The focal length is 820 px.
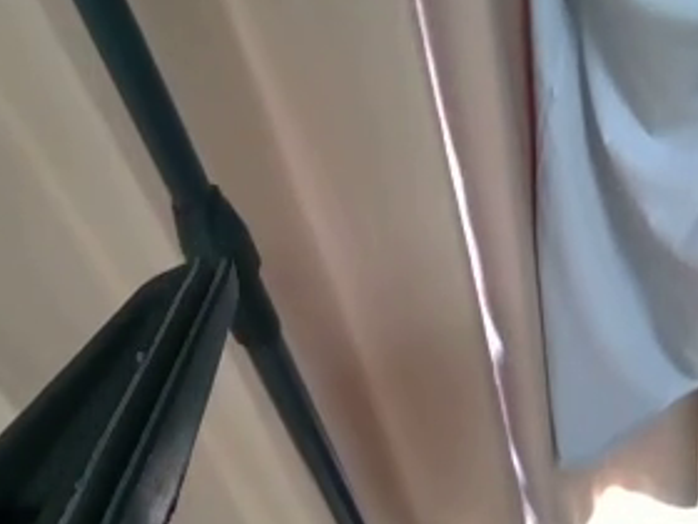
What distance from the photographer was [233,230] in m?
0.43

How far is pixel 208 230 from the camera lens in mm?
418

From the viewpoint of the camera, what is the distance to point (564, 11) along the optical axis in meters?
0.54

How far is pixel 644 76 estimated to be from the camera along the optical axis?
1.674ft

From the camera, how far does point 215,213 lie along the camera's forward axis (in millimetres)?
417
